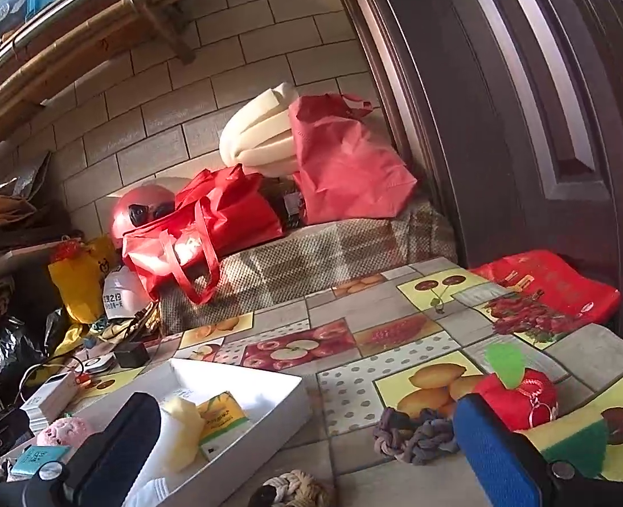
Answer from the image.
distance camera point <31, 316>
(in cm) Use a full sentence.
From the lens, point <31, 316> is about 92 centimetres away.
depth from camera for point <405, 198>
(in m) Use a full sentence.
Point <405, 198> lies at roughly 0.72 metres from the camera.
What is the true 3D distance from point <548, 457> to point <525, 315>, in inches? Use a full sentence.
The segment joining point <548, 457> and point <525, 315> has a length of 10 inches.
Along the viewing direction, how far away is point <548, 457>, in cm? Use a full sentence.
The camera sees point <548, 457> at a depth of 13 centimetres.
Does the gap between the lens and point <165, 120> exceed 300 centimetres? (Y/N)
N.
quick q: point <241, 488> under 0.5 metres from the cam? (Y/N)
Y.
